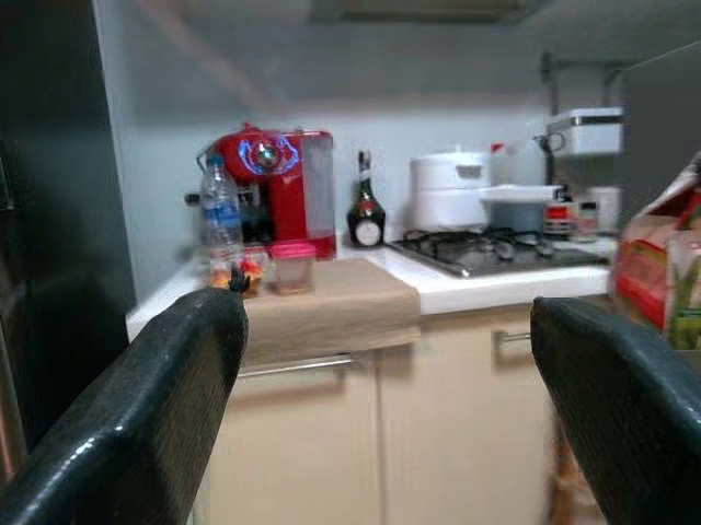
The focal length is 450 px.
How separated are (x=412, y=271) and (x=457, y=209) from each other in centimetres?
23.9

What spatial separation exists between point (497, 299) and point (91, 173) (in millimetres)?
798

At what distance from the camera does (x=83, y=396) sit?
61 mm

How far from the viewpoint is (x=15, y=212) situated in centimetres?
59.9

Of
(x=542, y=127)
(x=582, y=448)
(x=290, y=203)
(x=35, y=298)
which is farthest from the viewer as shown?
(x=542, y=127)

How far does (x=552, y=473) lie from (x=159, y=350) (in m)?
0.856

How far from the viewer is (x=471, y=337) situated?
683mm

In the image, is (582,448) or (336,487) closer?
(582,448)

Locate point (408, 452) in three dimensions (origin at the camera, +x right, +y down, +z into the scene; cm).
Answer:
(8.4, 29.4, 69.3)

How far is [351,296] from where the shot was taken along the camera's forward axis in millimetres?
630

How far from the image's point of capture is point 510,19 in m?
1.147

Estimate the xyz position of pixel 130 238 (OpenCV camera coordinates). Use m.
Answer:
(-0.545, -0.063, 1.078)

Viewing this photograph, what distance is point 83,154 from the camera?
846 millimetres

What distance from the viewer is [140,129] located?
3.424ft

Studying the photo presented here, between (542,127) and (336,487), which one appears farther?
(542,127)

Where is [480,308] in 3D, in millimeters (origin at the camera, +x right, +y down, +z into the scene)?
(192, 68, 676)

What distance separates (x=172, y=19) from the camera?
101.4cm

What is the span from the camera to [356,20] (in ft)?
3.572

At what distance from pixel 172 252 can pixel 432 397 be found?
0.747 m

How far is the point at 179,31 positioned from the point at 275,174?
44.7 centimetres

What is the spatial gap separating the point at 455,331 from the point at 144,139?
854mm

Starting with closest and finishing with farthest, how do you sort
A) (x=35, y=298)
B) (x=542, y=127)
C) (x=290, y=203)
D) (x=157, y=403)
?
(x=157, y=403), (x=35, y=298), (x=290, y=203), (x=542, y=127)

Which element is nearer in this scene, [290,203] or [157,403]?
[157,403]
